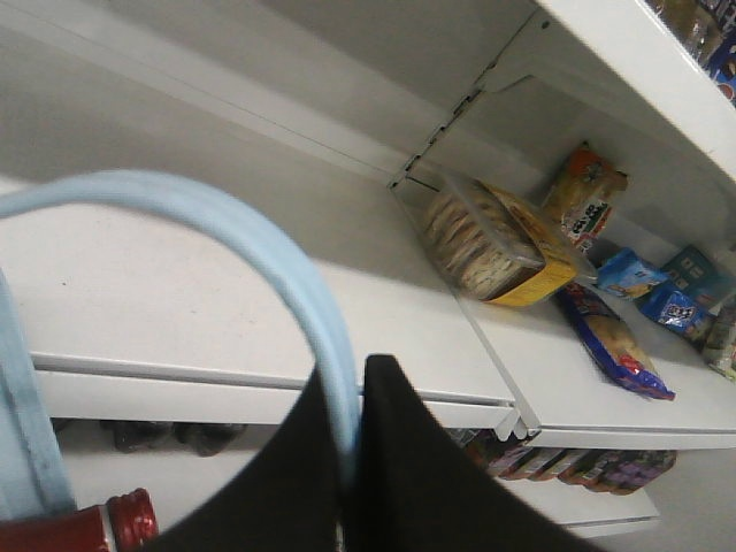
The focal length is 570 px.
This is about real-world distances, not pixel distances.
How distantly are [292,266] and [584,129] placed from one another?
809 millimetres

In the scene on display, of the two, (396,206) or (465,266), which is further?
(396,206)

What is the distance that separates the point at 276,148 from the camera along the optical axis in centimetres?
60.2

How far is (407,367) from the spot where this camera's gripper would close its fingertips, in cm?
36.4

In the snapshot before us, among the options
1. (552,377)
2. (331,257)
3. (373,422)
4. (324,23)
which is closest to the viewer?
(373,422)

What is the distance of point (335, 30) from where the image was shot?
1.938ft

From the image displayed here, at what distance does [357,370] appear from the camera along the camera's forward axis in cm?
42.4

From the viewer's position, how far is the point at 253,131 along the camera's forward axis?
1.962ft

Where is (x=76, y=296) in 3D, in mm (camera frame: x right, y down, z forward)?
(-152, 24, 316)

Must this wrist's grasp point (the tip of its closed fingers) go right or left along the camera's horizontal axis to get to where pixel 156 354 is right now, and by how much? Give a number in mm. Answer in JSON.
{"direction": "left", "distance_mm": 111}

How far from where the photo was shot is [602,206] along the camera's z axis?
0.859 meters

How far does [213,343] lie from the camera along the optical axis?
1.166 feet

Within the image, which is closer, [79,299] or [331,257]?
[79,299]

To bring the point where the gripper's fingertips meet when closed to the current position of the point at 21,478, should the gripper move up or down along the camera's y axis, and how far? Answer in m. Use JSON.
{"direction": "down", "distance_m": 0.066}

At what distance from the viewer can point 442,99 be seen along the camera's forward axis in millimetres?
700

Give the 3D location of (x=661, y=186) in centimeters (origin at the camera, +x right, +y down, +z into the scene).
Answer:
(52.9, -11.3, 98.4)

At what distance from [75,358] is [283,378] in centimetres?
13.0

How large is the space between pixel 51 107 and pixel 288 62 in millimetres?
254

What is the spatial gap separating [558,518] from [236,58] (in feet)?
2.979

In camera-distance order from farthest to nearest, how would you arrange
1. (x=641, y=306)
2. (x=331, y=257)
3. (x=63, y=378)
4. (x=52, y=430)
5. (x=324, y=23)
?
(x=641, y=306), (x=324, y=23), (x=331, y=257), (x=63, y=378), (x=52, y=430)

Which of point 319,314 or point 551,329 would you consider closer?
point 319,314

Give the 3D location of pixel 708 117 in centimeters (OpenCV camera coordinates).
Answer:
(18.6, -7.0, 29.9)

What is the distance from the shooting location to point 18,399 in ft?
0.860

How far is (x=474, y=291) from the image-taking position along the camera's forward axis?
2.154ft

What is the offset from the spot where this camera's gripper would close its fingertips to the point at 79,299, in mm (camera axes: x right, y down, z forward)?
(-150, -4, 194)

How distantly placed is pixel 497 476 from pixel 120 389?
2.473 feet

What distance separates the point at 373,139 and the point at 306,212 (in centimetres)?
20.3
